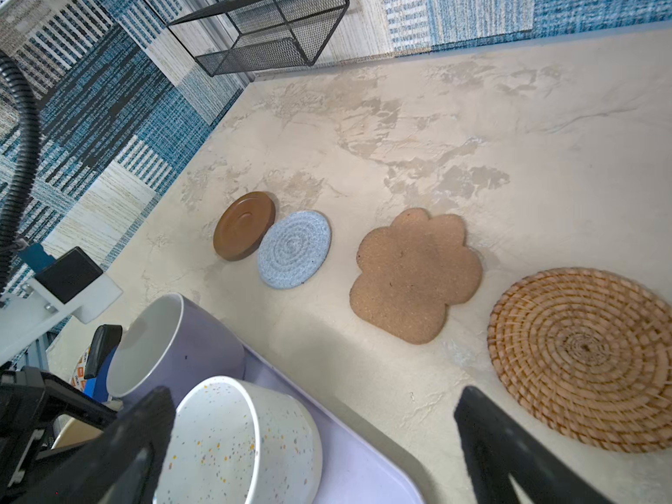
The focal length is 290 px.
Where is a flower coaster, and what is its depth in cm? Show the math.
Pixel: (414, 275)
Edges: (385, 331), (445, 214)
Apparent size = √((445 − 385)² + (331 − 214)²) = 131 px
Real size ≈ 12.0 cm
Distance = focal length × real size ÷ apparent size = 290 × 12.0 ÷ 131 = 26.6 cm
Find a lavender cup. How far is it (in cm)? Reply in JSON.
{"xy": [192, 343], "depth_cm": 25.7}
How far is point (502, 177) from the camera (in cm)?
28.4
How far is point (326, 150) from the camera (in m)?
0.443
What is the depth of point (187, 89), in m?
0.714
